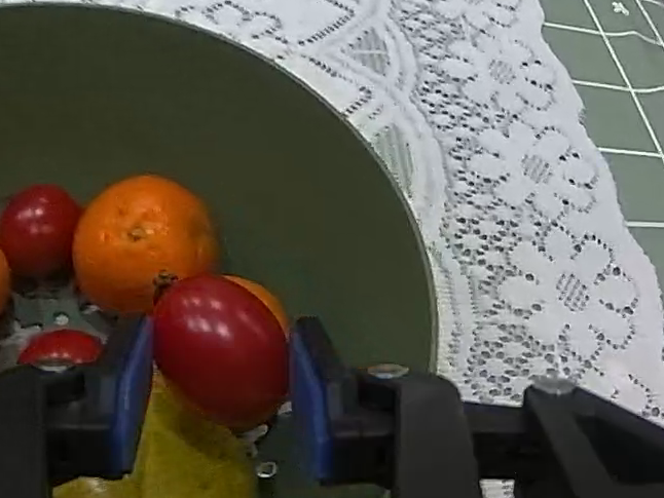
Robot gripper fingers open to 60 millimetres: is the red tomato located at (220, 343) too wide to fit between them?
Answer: no
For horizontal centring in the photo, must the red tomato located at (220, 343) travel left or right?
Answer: right
